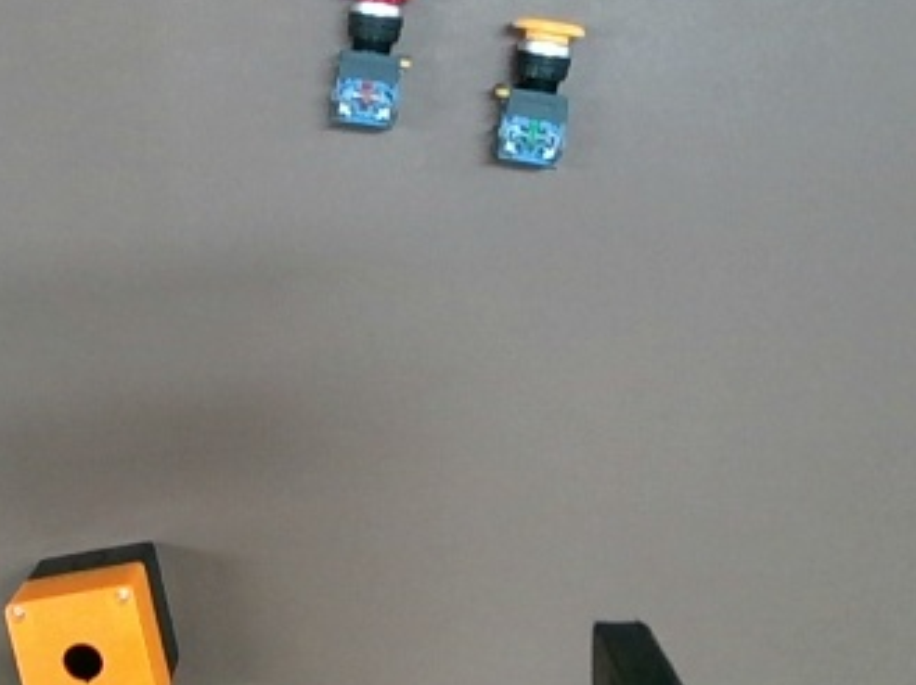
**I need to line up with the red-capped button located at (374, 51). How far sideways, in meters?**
Right by 0.030 meters.

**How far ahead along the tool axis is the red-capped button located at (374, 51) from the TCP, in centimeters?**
43.0 centimeters.

